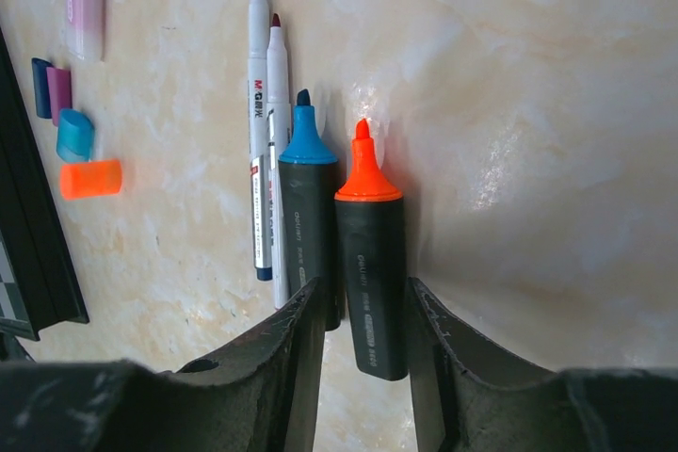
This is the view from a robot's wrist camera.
Query: is the orange pen cap at pixel (89, 179) over 0.93 centimeters wide
Write 1 for yes and 0 for no.
Result: 1
